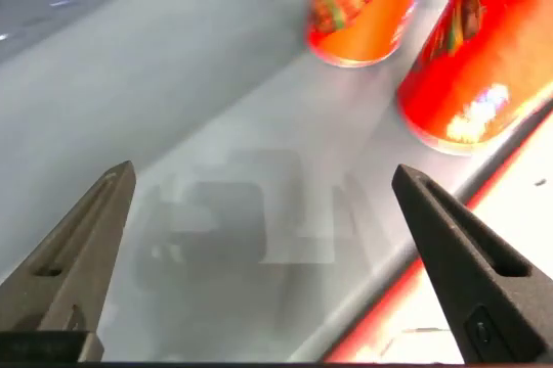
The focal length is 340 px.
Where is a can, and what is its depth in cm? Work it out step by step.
Pixel: (356, 27)
Opposite edges: (307, 33), (401, 33)
Size in the image = 401 − 307 = 94 px
Actual size ≈ 6.0 cm
Depth = focal length × actual size ÷ size in the image = 340 × 6.0 ÷ 94 = 21.7 cm
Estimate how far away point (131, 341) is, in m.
0.159
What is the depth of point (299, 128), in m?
0.208
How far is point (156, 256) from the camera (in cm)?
17.7
